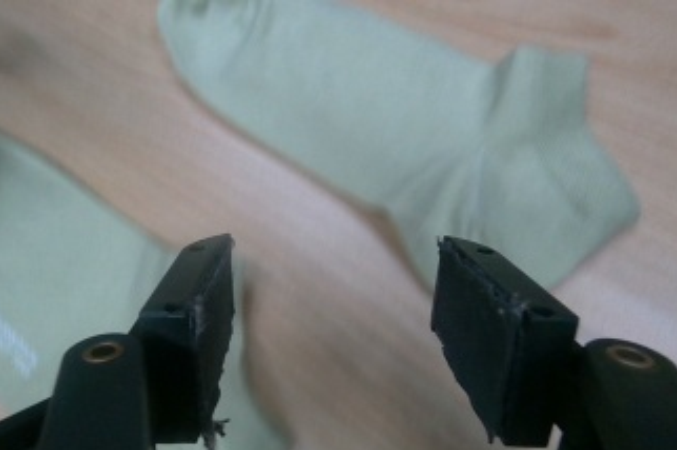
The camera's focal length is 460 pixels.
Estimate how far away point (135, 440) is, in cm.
5.3
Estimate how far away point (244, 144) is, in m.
0.181
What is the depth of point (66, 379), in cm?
6.4
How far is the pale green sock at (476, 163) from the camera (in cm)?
17.0
